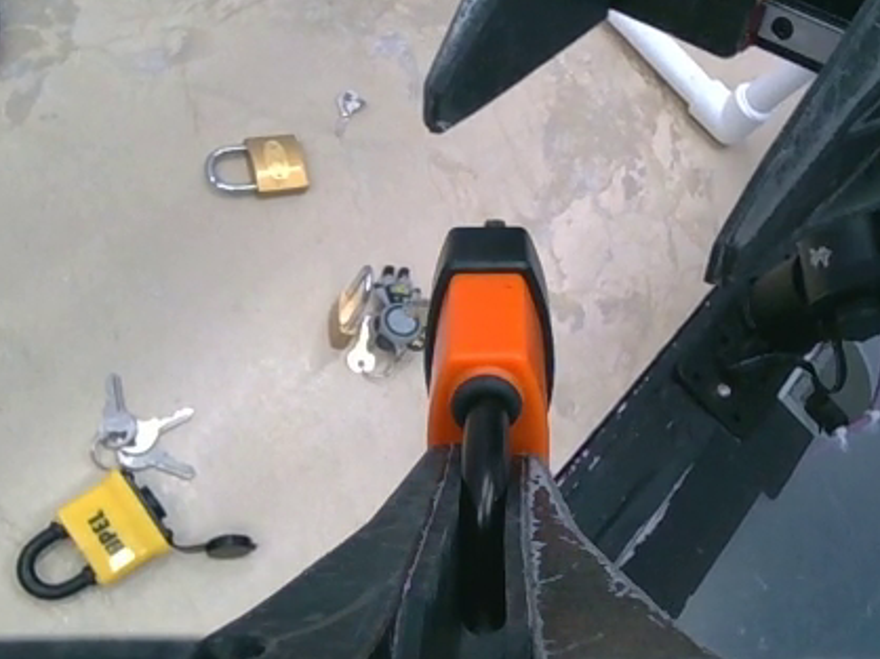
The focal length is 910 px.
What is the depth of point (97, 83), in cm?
53.1
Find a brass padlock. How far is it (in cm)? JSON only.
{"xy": [276, 156], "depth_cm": 55.0}
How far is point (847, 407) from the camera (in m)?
0.660
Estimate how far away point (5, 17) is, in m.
0.520
